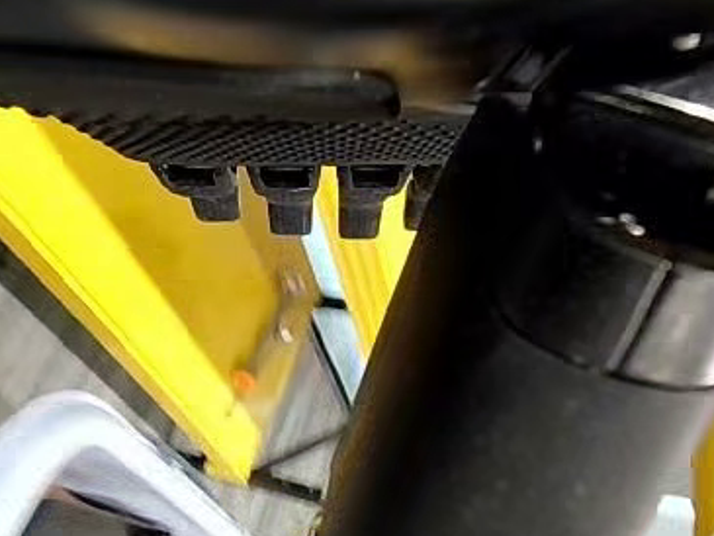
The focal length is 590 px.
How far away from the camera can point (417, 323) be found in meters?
0.070

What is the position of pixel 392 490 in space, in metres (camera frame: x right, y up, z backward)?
(0.005, -0.029, -0.077)

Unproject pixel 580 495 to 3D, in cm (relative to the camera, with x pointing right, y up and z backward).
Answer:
(2.5, -2.6, -6.9)

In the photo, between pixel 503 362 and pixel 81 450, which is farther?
pixel 81 450

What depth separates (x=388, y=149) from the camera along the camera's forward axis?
91 millimetres

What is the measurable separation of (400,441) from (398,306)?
0.017 meters

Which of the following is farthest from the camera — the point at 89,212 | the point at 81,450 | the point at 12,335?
the point at 12,335

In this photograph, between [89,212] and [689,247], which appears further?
[89,212]

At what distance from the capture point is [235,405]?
2.909 feet

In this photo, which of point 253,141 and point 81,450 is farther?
point 81,450

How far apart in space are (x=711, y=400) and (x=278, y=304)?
3.007 feet

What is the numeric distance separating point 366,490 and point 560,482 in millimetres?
26

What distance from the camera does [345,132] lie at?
0.261 feet

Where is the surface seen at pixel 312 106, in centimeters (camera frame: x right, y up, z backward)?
(-0.5, 1.7, -6.2)

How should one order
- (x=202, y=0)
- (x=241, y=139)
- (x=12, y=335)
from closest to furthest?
(x=202, y=0)
(x=241, y=139)
(x=12, y=335)

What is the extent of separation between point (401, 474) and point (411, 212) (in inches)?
4.03

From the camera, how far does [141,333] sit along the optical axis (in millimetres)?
681

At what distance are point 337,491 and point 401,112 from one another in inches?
2.20

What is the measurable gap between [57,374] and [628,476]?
0.889 metres

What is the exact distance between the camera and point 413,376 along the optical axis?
71 mm

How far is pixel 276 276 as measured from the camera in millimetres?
952

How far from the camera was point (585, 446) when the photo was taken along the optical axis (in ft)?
0.215

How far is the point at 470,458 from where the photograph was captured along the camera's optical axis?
6.9 centimetres
